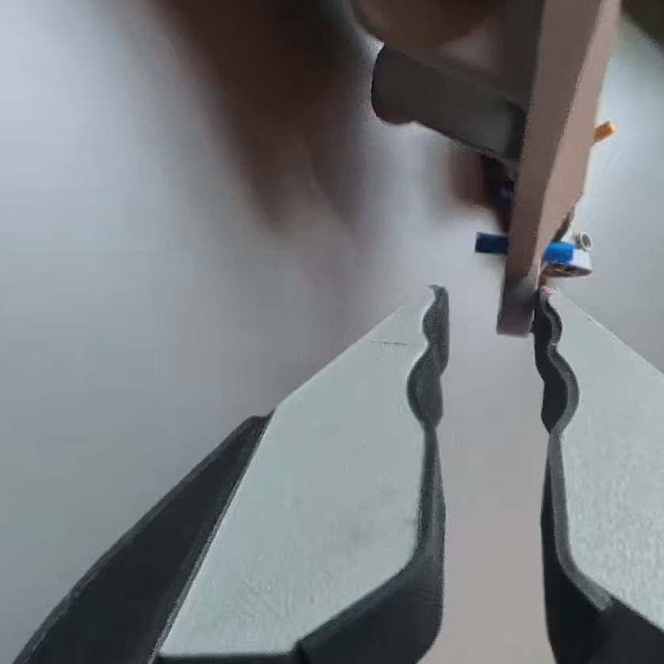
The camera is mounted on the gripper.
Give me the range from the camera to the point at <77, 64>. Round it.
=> Around 0.16 meters.
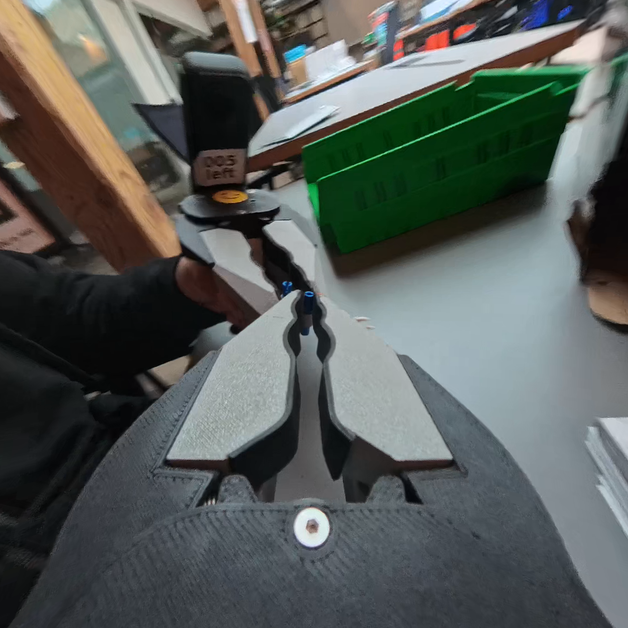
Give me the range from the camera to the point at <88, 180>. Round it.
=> Around 0.79 meters.
